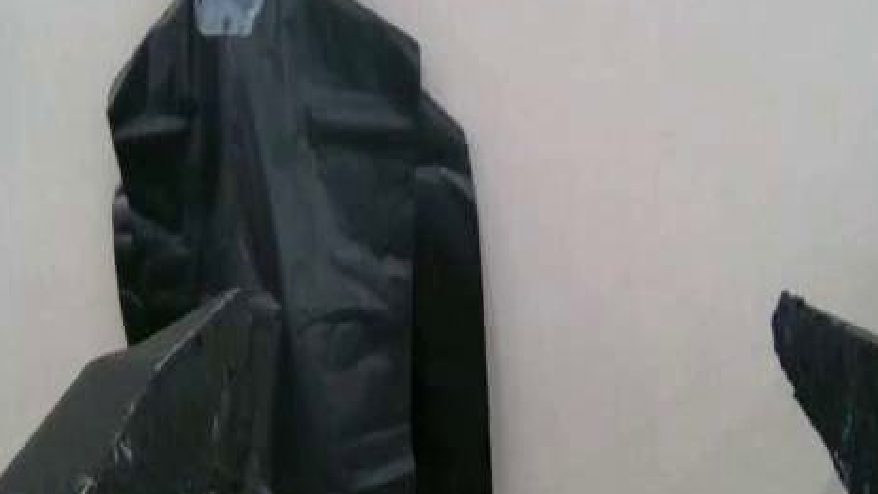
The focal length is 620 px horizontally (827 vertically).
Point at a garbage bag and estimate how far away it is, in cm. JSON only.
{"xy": [294, 171], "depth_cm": 42.9}
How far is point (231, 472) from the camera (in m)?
0.47
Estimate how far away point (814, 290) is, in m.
0.49
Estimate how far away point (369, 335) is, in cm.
45.3
